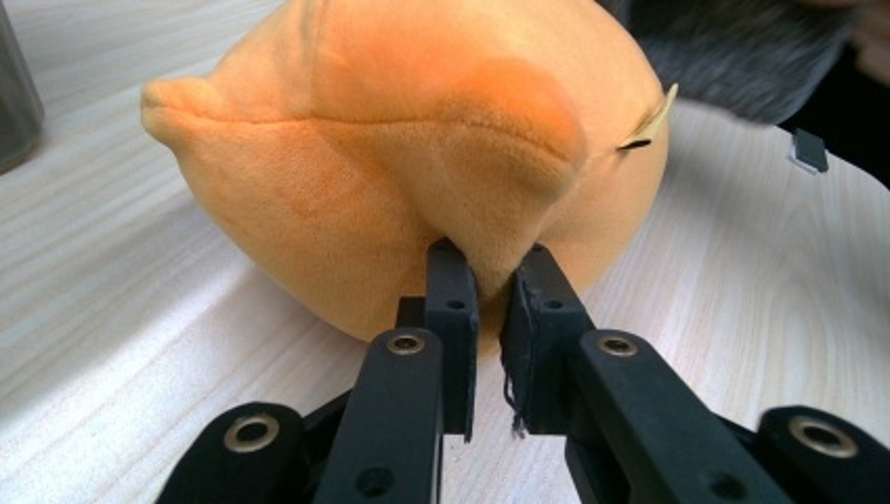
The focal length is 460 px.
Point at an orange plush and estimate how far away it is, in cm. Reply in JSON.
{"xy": [399, 122], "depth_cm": 9.0}
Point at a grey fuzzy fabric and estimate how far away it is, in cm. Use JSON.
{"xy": [746, 51], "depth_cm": 18.0}
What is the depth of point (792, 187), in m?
0.288
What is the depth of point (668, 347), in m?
0.185
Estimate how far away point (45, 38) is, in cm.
21.2
